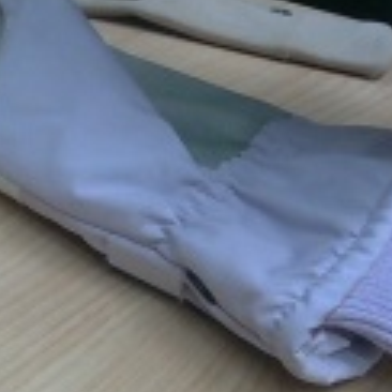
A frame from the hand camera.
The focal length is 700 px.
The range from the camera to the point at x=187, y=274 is 8 inches.
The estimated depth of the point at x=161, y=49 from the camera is 16 inches.
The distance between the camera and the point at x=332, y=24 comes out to 18 inches.
